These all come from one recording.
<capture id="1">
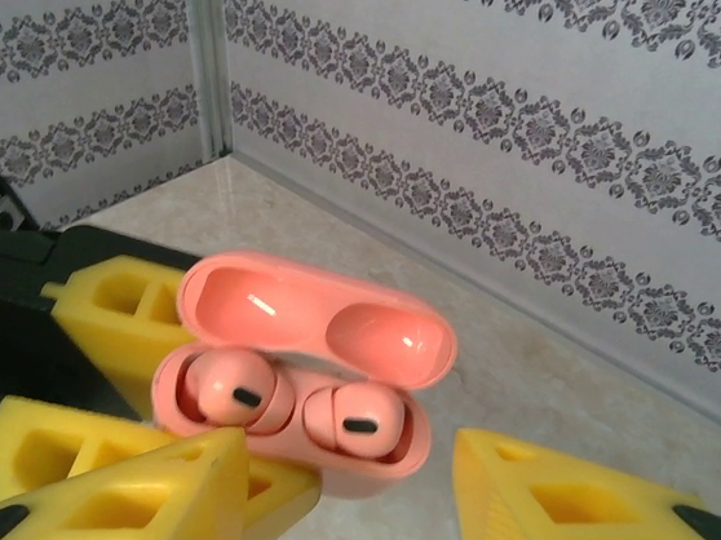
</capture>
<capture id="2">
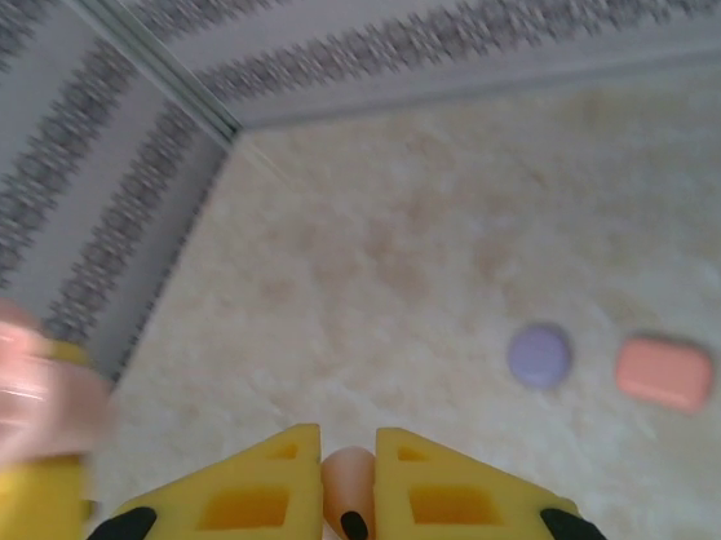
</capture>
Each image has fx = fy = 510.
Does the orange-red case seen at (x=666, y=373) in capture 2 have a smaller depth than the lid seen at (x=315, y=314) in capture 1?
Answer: No.
